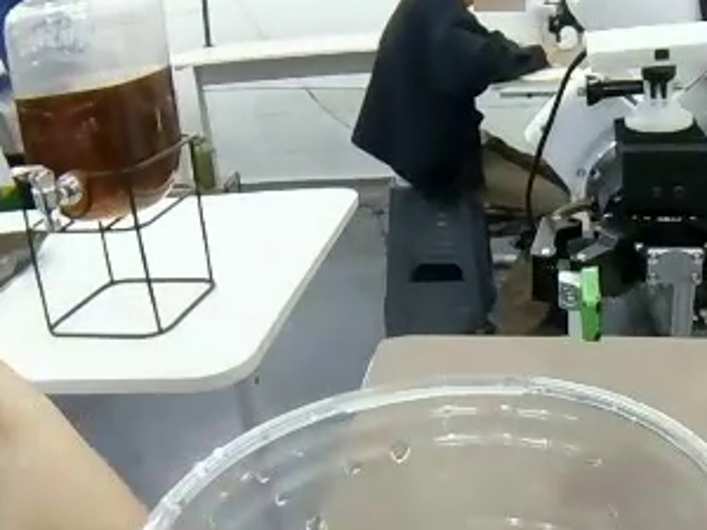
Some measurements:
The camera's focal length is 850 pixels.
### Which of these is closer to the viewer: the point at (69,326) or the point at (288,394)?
point at (69,326)

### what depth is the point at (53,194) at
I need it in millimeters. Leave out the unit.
769

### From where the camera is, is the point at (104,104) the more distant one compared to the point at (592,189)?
yes

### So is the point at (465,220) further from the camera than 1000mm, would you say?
yes

